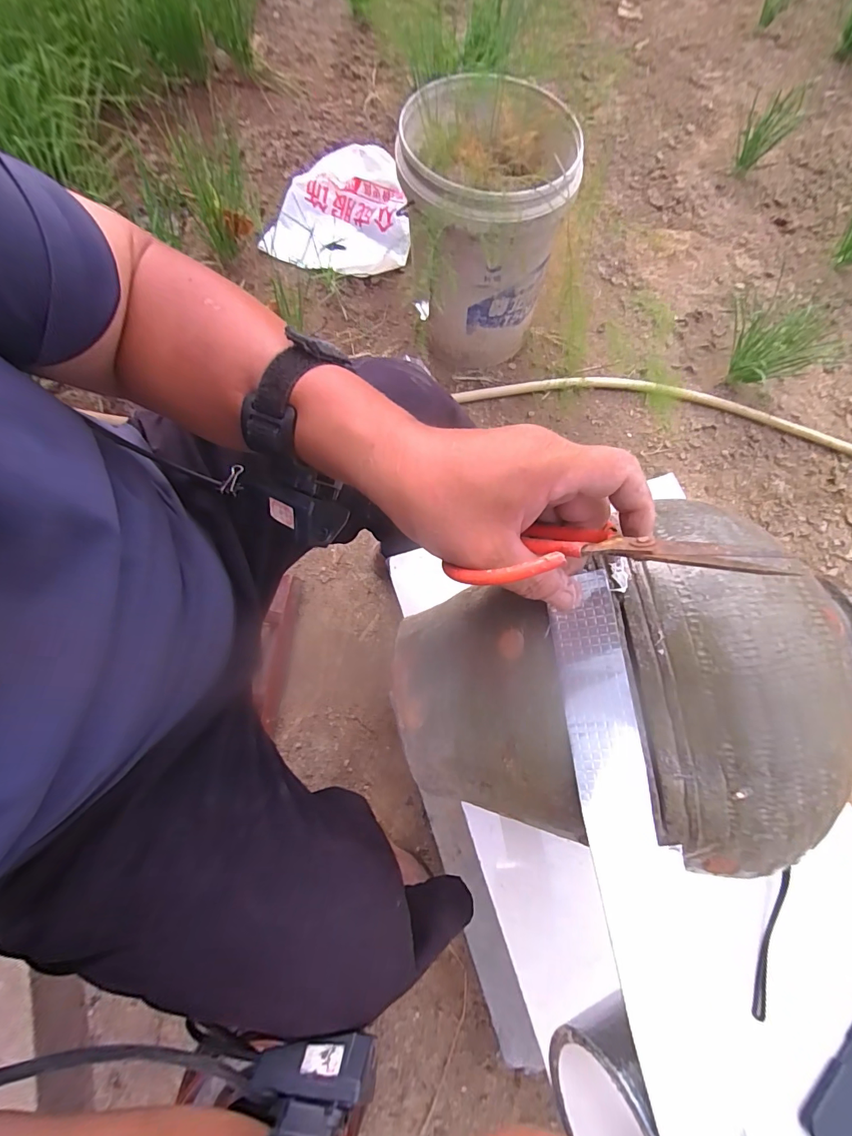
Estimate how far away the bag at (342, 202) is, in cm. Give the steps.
Endpoints: (258, 244), (410, 243)
Physical size ≈ 36.6 cm
Size in pixels = sqrt((410 - 258)^2 + (244 - 243)^2) = 152 px
Focal length ≈ 430 px
Distance = focal length * physical size / size in pixels = 430 * 36.6 / 152 = 103.5 cm
